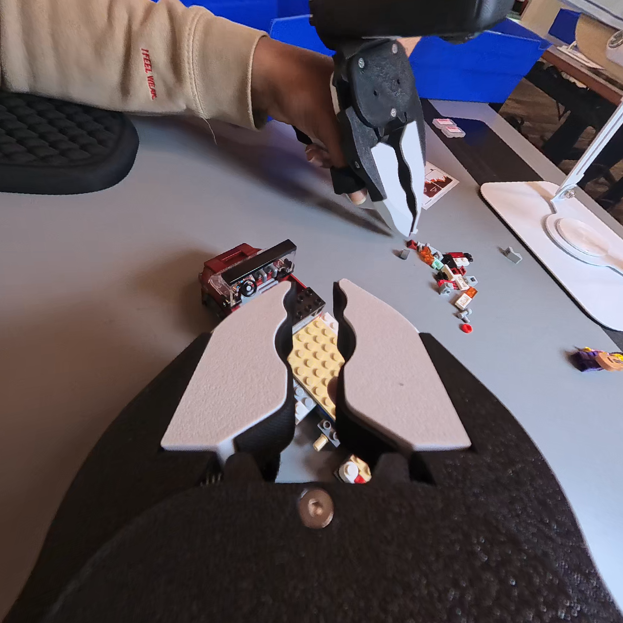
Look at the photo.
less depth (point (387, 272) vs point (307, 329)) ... Point (307, 329)
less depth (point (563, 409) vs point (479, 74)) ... Point (563, 409)
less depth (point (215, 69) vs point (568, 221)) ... Point (215, 69)
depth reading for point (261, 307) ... 108 mm
